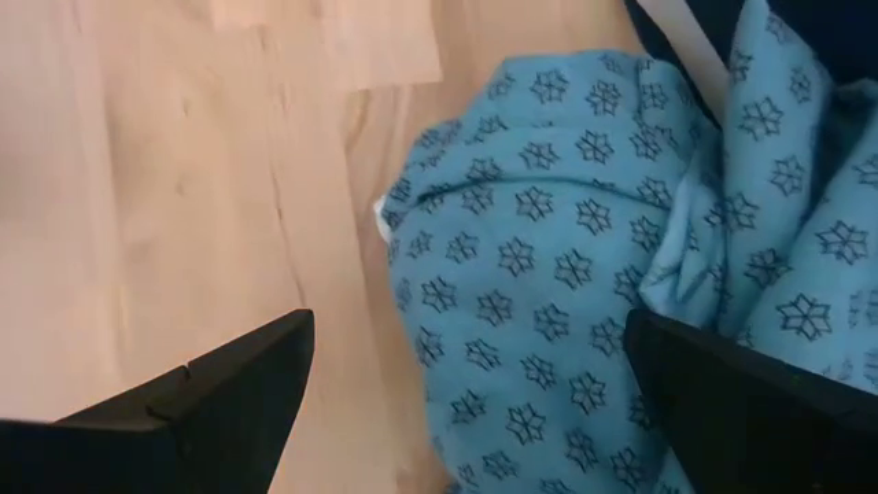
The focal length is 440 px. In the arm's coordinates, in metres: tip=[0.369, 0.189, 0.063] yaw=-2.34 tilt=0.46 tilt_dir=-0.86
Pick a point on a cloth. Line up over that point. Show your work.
Cloth: pixel (549, 247)
Where the gripper would land: (475, 323)
Offset right in the image ≈ 0.017 m
Offset up in the image ≈ 0.019 m
Image right, in the arm's axes = (cos(yaw), sin(yaw)) = (cos(-2.34), sin(-2.34)) = (-0.696, -0.718)
Image up, in the arm's axes = (-sin(yaw), cos(yaw)) = (0.718, -0.696)
Move = offset right × image right + offset up × image up = 0.017 × (-0.696, -0.718) + 0.019 × (0.718, -0.696) = (0.002, -0.025) m
Target = tip + move = (0.369, 0.189) + (0.002, -0.025) = (0.371, 0.164) m
Length of the move = √(0.002² + (-0.025)²) = 0.025 m
Lined up before moving (within 0.02 m)? 0.025 ≥ 0.02, so no
